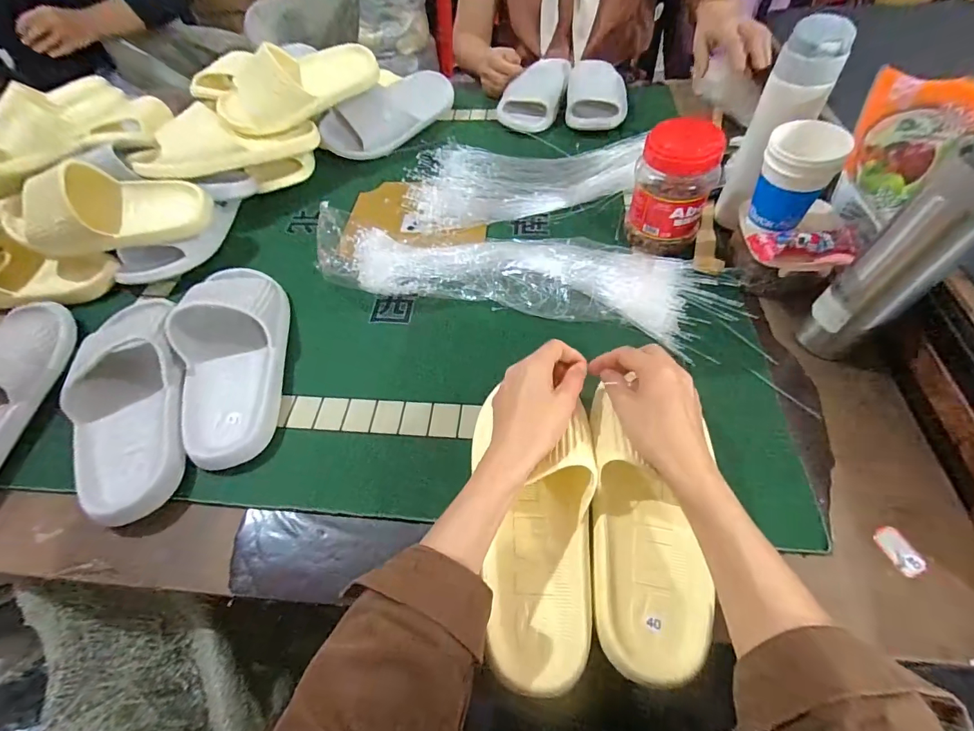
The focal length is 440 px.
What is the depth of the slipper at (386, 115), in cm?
78.5
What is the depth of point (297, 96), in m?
0.640
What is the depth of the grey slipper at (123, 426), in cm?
44.7
